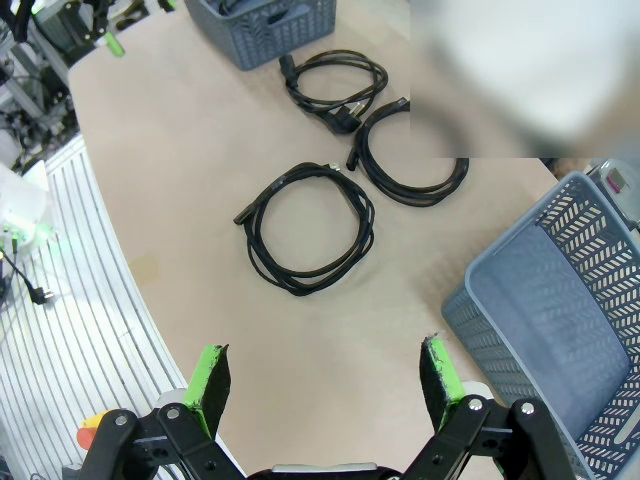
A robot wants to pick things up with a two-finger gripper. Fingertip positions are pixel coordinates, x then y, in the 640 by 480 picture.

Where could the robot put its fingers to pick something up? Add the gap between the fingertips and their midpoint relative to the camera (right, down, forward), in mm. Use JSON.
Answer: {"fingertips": [[258, 272], [279, 253]], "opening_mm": 35, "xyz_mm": [-64, 19, 446]}

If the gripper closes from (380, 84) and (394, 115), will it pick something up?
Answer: No

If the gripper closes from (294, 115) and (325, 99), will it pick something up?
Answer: Yes

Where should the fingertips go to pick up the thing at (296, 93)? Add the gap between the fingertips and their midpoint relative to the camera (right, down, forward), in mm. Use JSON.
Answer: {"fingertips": [[288, 111], [318, 97]], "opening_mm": 54, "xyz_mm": [-26, -220, 528]}

